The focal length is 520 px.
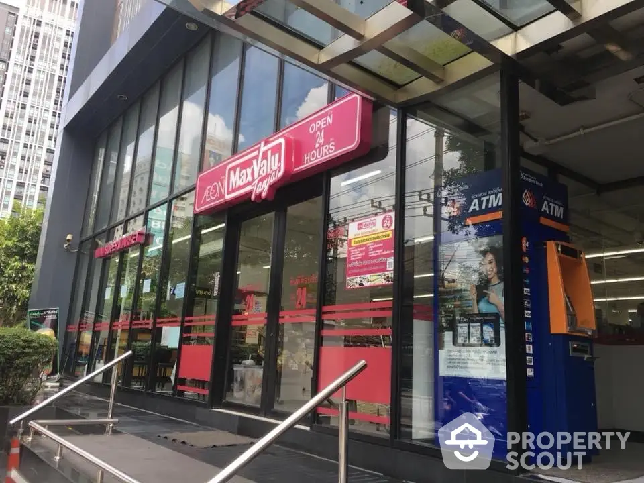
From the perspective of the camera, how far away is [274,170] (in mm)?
6152

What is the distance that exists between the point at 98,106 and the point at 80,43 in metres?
3.09

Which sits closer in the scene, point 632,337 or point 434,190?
point 434,190

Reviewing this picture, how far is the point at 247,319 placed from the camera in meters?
6.75

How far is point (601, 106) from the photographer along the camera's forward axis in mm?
4844

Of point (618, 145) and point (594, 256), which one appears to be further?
point (594, 256)

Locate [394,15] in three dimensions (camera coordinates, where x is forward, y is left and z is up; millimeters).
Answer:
(3539, -488, 1527)

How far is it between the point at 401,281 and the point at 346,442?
193 centimetres

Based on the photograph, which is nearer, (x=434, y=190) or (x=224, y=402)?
(x=434, y=190)

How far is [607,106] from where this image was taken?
4.84m

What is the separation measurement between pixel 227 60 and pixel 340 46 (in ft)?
16.7

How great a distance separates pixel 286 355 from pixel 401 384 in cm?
196

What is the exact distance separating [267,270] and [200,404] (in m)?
2.08

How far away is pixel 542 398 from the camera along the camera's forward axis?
3824 mm

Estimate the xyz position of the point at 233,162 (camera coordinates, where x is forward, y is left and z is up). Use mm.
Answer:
(7172, 1209, 1081)

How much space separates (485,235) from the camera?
4.00 metres

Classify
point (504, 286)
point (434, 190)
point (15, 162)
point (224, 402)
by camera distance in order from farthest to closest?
point (15, 162) > point (224, 402) > point (434, 190) > point (504, 286)

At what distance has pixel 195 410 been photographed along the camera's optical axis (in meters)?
6.95

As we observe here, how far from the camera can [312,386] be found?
17.5 ft

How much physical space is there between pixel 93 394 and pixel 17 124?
83.1 metres

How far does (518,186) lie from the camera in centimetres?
388

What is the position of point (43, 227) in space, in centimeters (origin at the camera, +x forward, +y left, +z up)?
(1382, 736, 38)

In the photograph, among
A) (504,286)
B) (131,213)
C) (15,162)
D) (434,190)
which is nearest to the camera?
(504,286)
